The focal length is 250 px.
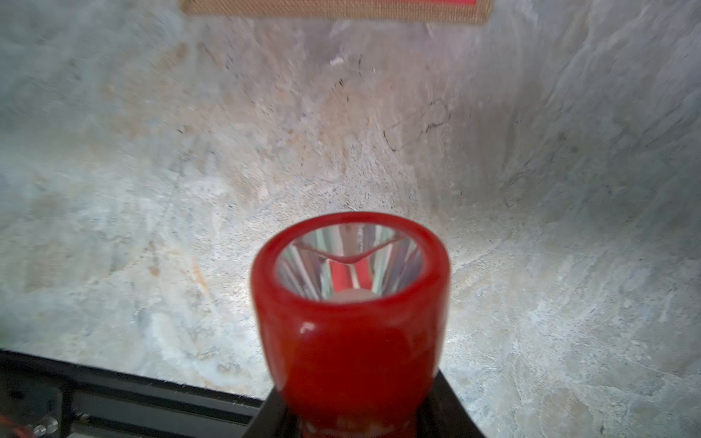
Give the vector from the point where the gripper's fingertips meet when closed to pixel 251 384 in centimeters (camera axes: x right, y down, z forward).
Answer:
(-9.9, 9.6, 13.5)

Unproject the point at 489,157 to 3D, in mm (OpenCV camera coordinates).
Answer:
(115, -47, 211)

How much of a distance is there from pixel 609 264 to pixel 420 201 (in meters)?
0.167

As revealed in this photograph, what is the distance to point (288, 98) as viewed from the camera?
0.219 m

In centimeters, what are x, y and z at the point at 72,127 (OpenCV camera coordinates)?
(-26.7, -7.8, 23.1)

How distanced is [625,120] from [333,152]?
0.246 meters

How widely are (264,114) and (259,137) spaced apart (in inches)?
0.78

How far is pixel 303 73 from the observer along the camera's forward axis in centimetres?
21.7

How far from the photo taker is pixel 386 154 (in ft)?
0.710

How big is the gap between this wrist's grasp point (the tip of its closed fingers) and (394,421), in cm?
4.0

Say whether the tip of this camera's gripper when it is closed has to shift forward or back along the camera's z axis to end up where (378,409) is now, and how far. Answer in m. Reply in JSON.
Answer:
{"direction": "back", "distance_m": 0.040}

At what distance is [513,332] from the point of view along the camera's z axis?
0.215 meters

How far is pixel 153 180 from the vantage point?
229 millimetres

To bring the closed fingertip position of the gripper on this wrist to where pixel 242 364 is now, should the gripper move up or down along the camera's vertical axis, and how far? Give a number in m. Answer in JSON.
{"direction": "down", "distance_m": 0.079}

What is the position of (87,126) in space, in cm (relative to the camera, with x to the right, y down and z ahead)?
(-25.2, -7.9, 23.0)

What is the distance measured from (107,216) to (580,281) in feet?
1.414

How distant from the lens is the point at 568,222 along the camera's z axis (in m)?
0.210

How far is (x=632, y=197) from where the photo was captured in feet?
0.676

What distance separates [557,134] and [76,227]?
1.455 feet

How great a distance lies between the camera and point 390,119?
21.5 cm

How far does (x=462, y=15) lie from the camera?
0.207m

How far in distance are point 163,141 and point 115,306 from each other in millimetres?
154
